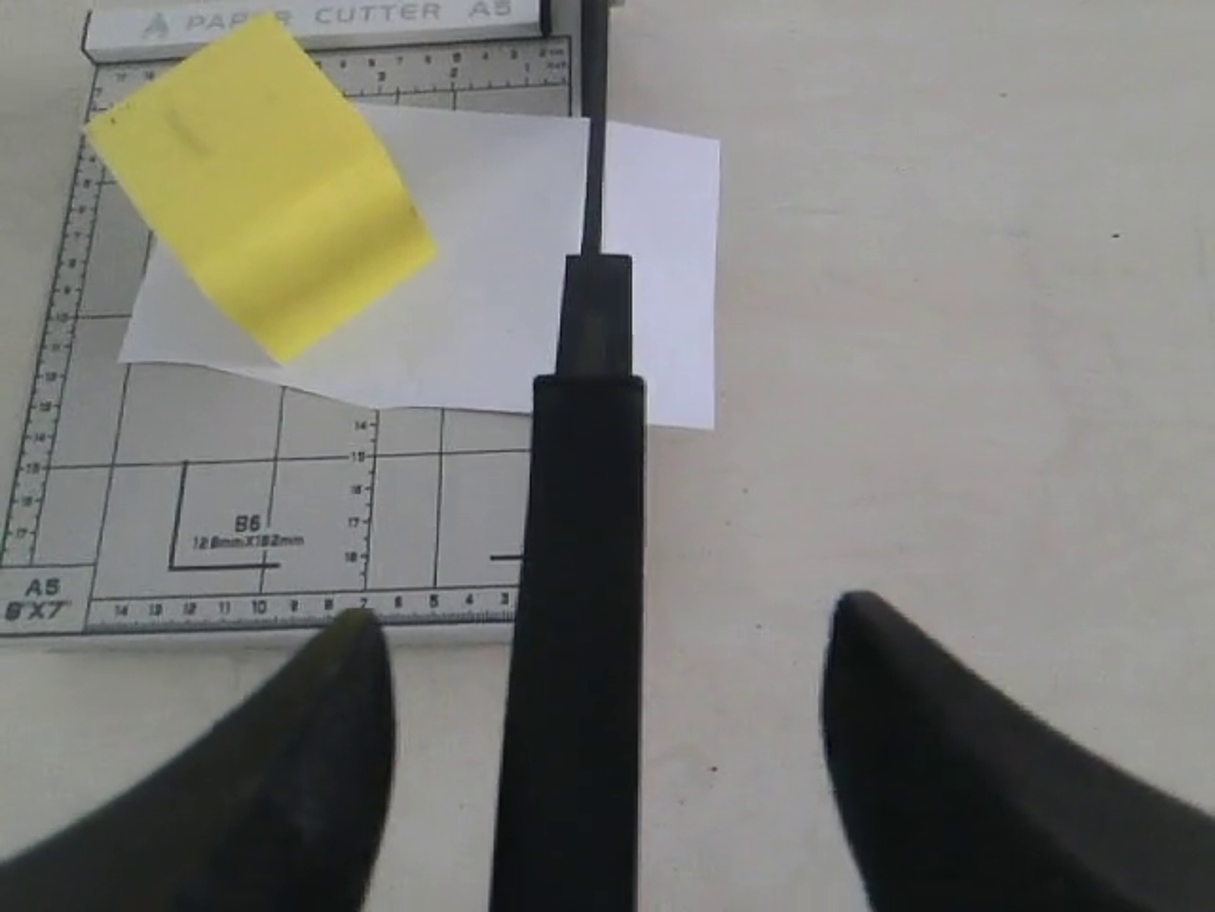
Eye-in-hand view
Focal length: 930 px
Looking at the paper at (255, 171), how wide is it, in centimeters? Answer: 5.9
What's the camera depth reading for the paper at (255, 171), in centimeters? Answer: 24.3
